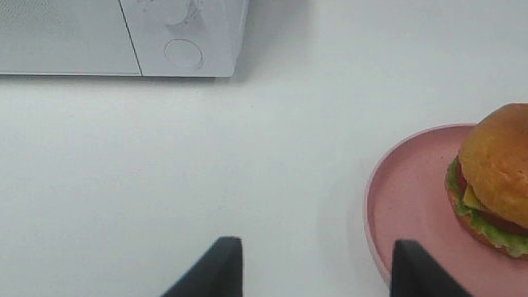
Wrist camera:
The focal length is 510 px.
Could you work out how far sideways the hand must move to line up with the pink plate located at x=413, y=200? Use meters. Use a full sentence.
Centering the tool tip on the pink plate located at x=413, y=200 calls for a sideways translation of 0.08 meters to the right.
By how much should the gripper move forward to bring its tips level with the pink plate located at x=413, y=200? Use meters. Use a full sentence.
Along the tool axis, the pink plate located at x=413, y=200 sits beyond the tool tip by 0.28 meters.
